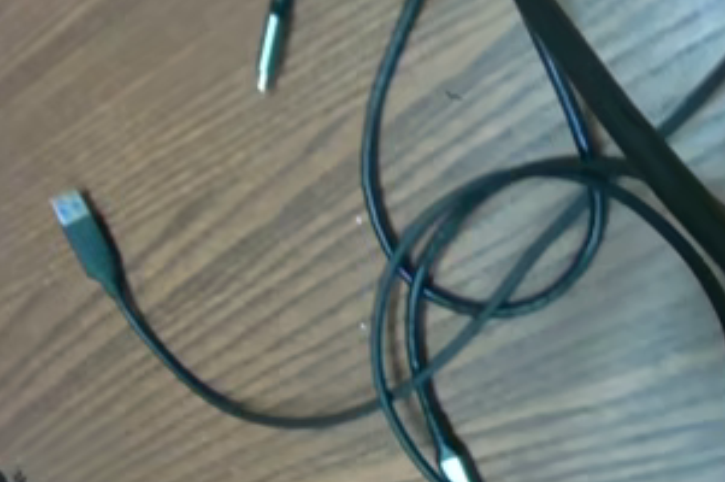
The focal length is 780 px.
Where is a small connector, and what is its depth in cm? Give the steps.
Position in the image: (87, 237)
Edge pixels: (66, 194), (114, 291)
Size in the image = √((114 − 66)² + (291 − 194)²) = 108 px
Real size ≈ 4.9 cm
Depth = focal length × real size / size in the image = 780 × 4.9 / 108 = 35.4 cm
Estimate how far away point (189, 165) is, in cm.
31.5
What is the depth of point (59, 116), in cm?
34.1
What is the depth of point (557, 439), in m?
0.265
